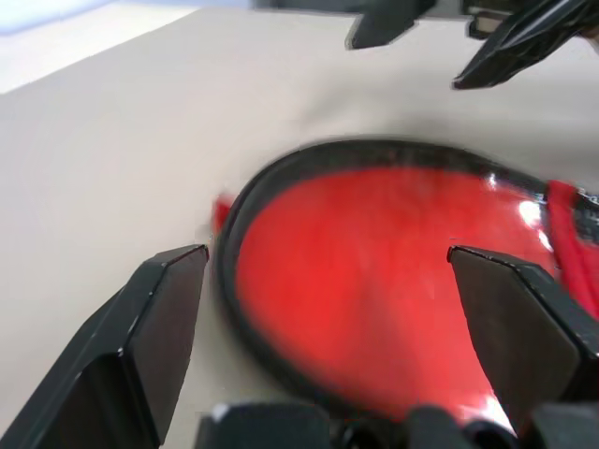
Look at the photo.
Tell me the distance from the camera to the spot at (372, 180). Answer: 22 centimetres.
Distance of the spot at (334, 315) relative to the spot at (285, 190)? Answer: 9 centimetres.
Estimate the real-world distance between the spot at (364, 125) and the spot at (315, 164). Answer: 9 centimetres.
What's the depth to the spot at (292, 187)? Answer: 22 centimetres.
